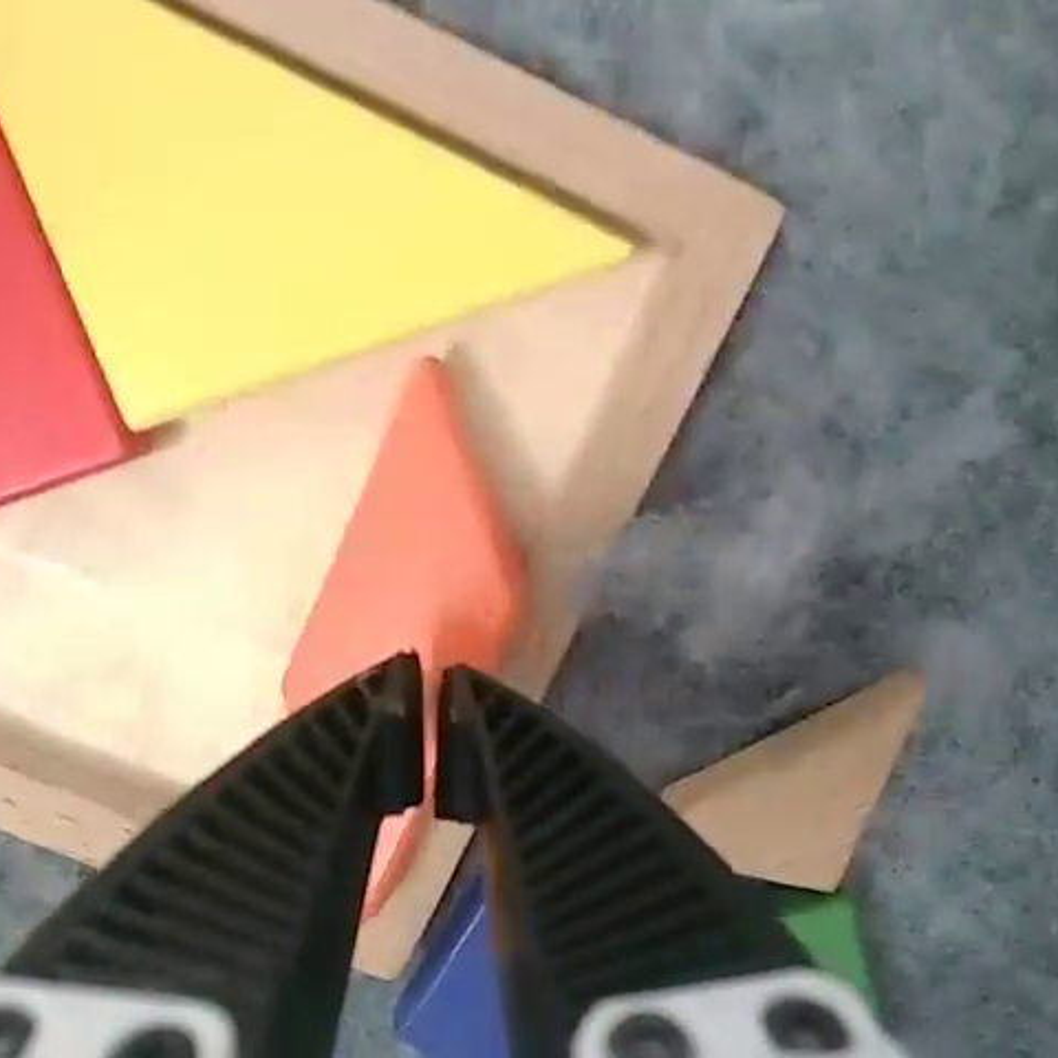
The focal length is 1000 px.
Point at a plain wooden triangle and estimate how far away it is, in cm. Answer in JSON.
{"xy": [794, 796], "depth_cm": 14.2}
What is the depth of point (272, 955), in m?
0.079
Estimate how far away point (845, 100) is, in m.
0.131
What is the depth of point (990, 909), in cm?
15.3
